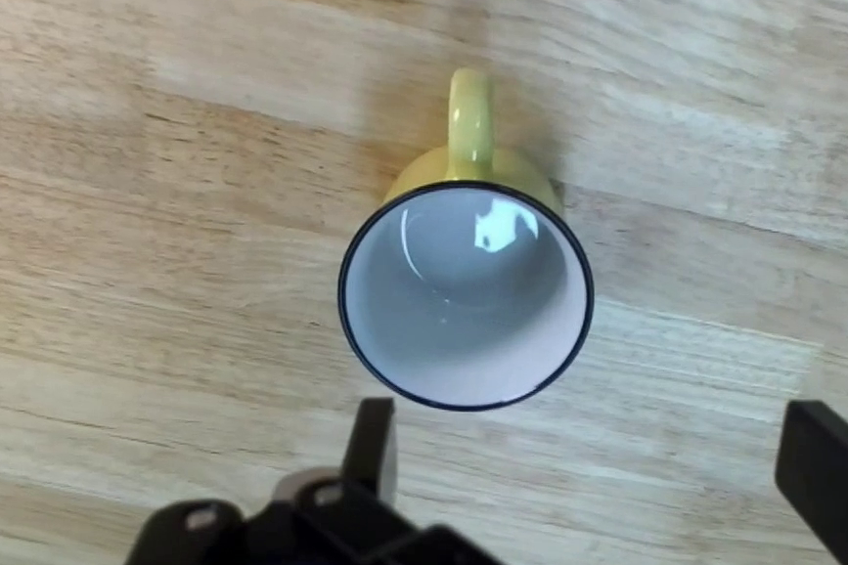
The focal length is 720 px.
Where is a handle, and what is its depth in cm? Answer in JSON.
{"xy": [468, 84], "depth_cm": 25.5}
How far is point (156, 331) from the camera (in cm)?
38.2
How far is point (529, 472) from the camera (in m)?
0.414
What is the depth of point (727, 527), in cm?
42.6
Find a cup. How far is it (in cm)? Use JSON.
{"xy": [465, 287], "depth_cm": 34.7}
